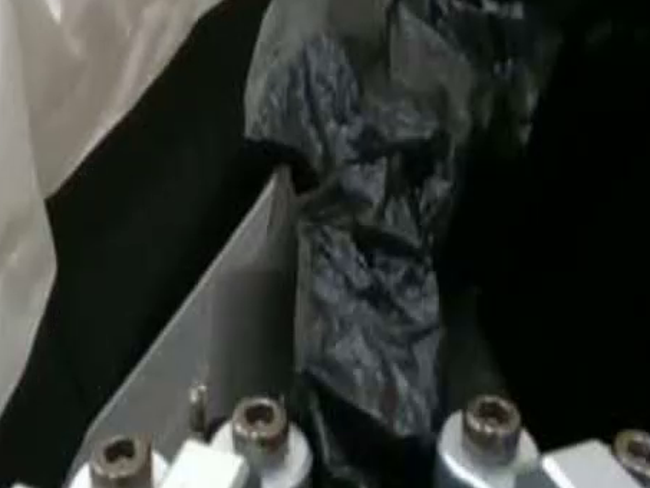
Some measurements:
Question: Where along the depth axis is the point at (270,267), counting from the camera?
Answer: Approximately 129 mm.

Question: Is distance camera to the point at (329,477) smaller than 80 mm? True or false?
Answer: False.

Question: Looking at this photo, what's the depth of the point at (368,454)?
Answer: Approximately 106 mm.

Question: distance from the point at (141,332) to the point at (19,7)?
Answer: Approximately 223 mm.

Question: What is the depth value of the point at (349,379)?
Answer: Approximately 107 mm.

